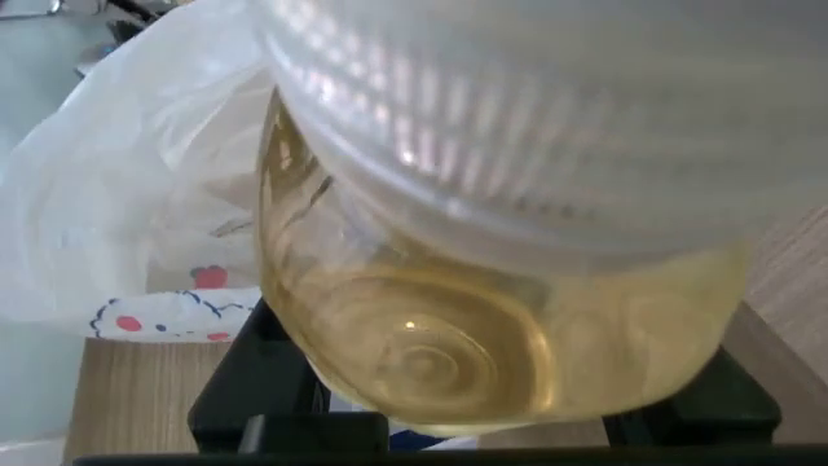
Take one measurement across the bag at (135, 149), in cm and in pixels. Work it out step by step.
Real span ≈ 19.0 cm
Edges: (123, 338), (144, 31)
Span in pixels = √((144 − 123)² + (338 − 31)²) = 308 px
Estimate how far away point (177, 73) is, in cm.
26.2
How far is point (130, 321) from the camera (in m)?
0.253
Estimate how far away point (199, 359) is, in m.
0.271
